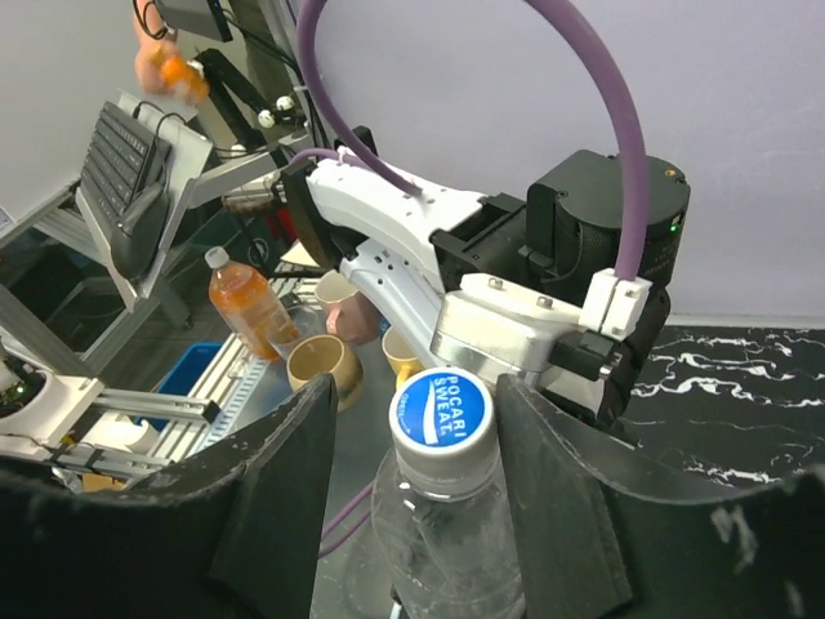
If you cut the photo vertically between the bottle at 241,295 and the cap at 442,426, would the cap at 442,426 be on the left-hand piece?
no
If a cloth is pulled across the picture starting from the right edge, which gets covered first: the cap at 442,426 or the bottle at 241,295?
the cap
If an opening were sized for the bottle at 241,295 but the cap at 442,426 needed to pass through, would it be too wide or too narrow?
too wide
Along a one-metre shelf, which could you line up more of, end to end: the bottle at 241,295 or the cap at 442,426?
the cap
